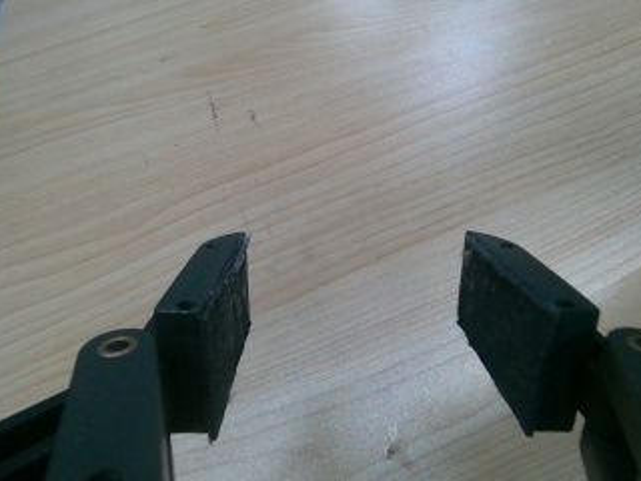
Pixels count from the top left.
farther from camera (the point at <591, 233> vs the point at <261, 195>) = The point at <261, 195>
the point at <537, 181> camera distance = 7.6 inches
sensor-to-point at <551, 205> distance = 7.3 inches
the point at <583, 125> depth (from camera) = 8.1 inches
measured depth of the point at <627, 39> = 9.4 inches
